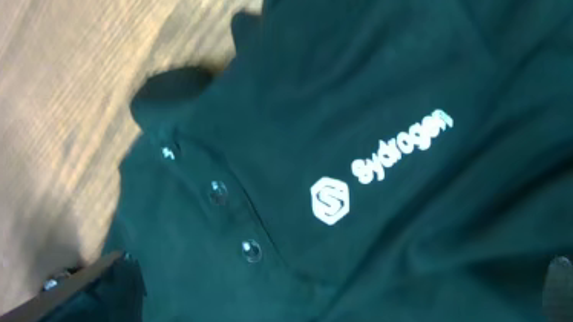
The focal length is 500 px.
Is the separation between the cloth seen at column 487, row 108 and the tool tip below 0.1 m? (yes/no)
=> no
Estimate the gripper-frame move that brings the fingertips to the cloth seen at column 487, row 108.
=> 0.066 m right, 0.027 m down, 0.134 m forward
